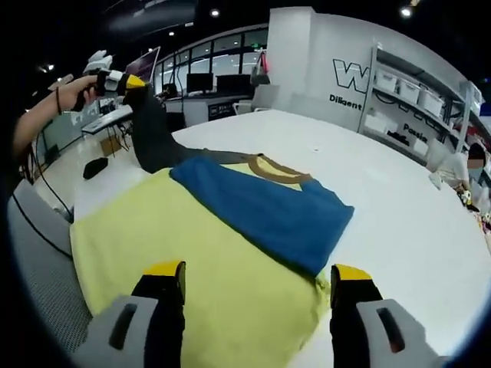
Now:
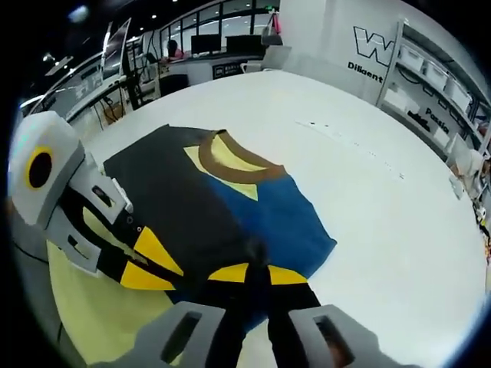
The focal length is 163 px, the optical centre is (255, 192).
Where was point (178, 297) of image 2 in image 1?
[274, 248]
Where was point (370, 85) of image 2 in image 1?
[351, 114]
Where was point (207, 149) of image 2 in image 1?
[255, 165]
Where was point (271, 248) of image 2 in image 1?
[320, 212]
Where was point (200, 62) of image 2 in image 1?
[197, 101]
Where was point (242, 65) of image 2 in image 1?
[235, 105]
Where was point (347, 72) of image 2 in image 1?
[330, 105]
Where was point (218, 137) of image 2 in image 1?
[260, 158]
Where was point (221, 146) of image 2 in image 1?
[264, 163]
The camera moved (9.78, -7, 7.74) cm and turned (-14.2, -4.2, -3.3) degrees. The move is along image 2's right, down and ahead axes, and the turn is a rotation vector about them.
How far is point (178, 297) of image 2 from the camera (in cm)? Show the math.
Same point in image 1: (274, 248)
Lens distortion: too large to triangulate
Depth ≈ 10.5 cm
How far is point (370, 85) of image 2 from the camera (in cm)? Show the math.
Same point in image 1: (351, 114)
Lens distortion: too large to triangulate
Depth ≈ 140.7 cm
